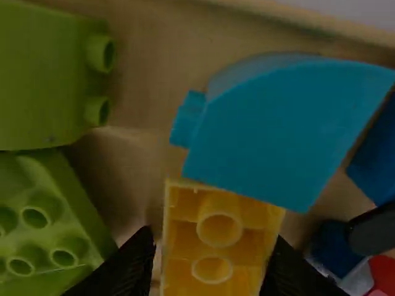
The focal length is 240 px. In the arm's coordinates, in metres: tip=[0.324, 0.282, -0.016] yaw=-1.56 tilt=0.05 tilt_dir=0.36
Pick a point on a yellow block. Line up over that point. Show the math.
Yellow block: pixel (216, 237)
Where the gripper would land: (203, 237)
Offset right in the picture: about 0.003 m
Offset up in the picture: about 0.022 m
Picture right, in the arm's axes = (cos(yaw), sin(yaw)) = (cos(-1.56), sin(-1.56)) = (0.011, -1.000)
Picture up, in the arm's axes = (-sin(yaw), cos(yaw)) = (1.000, 0.011)
Move = offset right * picture right + offset up * picture up = 0.003 * (0.011, -1.000) + 0.022 * (1.000, 0.011) = (0.022, -0.003) m
Target = tip + move = (0.324, 0.282) + (0.022, -0.003) = (0.346, 0.279) m
Length of the move = sqrt(0.022^2 + (-0.003)^2) = 0.022 m
Lined up already (within 0.02 m)? 0.022 >= 0.02, so no
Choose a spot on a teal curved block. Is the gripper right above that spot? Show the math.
Teal curved block: pixel (284, 129)
Where the gripper would land: (203, 237)
Offset right in the picture: about 0.016 m
Offset up in the picture: about 0.055 m
Picture right, in the arm's axes = (cos(yaw), sin(yaw)) = (cos(-1.56), sin(-1.56)) = (0.011, -1.000)
Picture up, in the arm's axes = (-sin(yaw), cos(yaw)) = (1.000, 0.011)
Move = offset right * picture right + offset up * picture up = 0.016 * (0.011, -1.000) + 0.055 * (1.000, 0.011) = (0.055, -0.015) m
Target = tip + move = (0.324, 0.282) + (0.055, -0.015) = (0.379, 0.267) m
Length of the move = sqrt(0.055^2 + (-0.015)^2) = 0.057 m
Lined up (within 0.02 m)? 0.057 >= 0.02, so no
